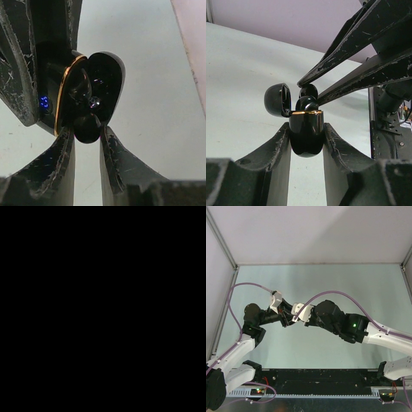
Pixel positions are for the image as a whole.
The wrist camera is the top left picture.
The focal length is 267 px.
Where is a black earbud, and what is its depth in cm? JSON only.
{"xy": [87, 127], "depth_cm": 13.8}
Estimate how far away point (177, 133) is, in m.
0.615
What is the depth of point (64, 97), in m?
0.128
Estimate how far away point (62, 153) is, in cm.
9.9
